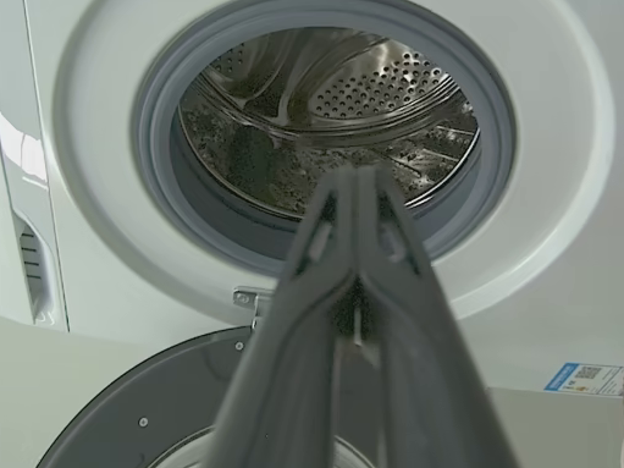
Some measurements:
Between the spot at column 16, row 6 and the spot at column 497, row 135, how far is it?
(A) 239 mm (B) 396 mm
B
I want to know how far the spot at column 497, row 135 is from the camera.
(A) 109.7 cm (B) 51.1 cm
B
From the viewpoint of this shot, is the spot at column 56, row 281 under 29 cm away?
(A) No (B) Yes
A
